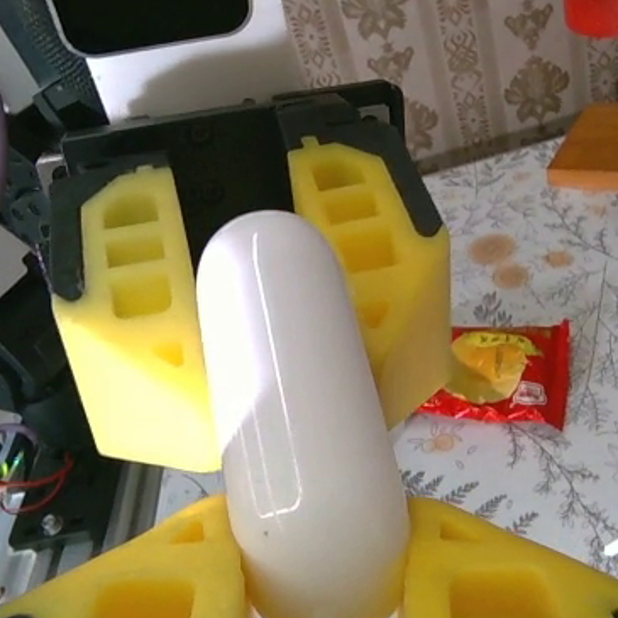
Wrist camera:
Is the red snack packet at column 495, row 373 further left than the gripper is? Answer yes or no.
no
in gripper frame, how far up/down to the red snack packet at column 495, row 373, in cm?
down by 15.6 centimeters
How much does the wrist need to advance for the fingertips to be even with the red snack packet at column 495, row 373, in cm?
roughly 28.8 centimeters
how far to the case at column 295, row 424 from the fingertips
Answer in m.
roughly 0.024 meters
